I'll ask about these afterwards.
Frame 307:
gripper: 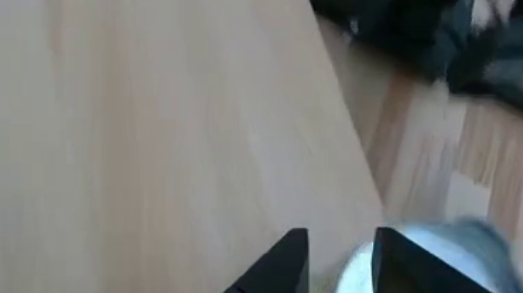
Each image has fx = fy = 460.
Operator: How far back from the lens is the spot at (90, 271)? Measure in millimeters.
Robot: 205
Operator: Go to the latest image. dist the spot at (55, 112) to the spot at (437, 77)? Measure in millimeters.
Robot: 360
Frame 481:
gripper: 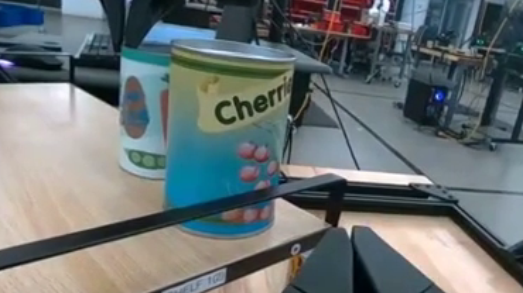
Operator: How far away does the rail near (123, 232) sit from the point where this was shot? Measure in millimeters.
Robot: 184
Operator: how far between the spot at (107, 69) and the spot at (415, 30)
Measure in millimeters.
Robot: 4653
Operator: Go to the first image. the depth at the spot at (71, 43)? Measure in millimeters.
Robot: 249
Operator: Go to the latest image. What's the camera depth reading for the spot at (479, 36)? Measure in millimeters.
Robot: 4818
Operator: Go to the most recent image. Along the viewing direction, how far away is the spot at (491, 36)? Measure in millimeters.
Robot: 4762
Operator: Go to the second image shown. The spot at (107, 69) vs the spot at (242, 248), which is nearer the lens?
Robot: spot at (242, 248)
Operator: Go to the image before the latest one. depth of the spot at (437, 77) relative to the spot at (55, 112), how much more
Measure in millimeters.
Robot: 221
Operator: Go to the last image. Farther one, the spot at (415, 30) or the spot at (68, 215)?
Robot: spot at (415, 30)
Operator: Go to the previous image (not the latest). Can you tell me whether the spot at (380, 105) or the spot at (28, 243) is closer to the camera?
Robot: spot at (28, 243)
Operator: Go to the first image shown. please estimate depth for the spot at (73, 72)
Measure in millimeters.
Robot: 242
